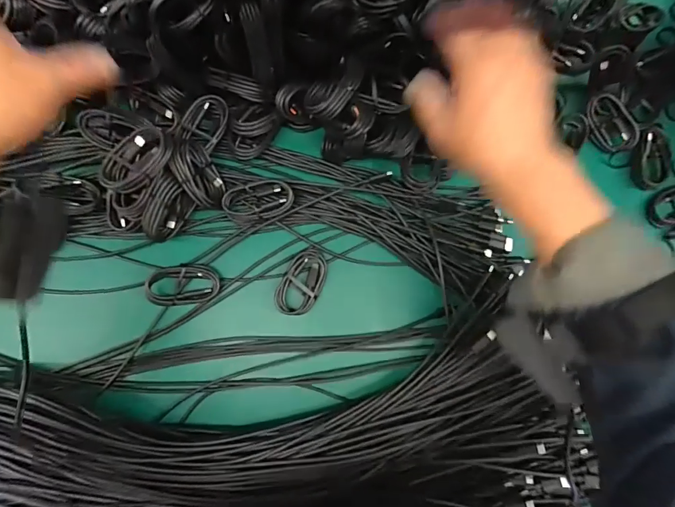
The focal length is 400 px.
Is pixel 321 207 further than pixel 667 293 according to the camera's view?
Yes

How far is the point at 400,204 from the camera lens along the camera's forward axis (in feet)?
1.464

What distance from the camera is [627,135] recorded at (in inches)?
18.67

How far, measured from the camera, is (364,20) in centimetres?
42.2

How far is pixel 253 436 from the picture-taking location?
0.371m

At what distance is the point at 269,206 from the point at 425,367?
228 millimetres

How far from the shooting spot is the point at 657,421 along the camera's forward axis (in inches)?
8.80

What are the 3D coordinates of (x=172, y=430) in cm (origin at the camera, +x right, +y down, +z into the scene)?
(-16.9, 18.2, 41.3)

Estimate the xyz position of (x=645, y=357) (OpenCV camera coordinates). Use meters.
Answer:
(0.177, 0.060, 0.231)

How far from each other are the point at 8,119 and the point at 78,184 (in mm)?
203

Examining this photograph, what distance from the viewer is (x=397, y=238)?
0.436m

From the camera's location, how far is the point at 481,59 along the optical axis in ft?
0.813

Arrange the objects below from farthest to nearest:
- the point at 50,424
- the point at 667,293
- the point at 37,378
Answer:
the point at 37,378
the point at 50,424
the point at 667,293

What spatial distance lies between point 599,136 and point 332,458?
0.476 m

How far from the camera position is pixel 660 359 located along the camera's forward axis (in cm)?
22.6

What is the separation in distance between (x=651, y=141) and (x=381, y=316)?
0.381m

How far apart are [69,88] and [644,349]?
0.389 m

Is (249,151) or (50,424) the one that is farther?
(249,151)

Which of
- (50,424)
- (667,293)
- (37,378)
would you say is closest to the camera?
(667,293)

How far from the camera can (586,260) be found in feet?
0.806

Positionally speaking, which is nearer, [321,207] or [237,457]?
[237,457]

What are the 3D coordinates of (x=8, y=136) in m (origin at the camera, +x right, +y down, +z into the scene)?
(-0.195, -0.069, 0.239)

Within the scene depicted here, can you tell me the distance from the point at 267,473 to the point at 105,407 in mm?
183
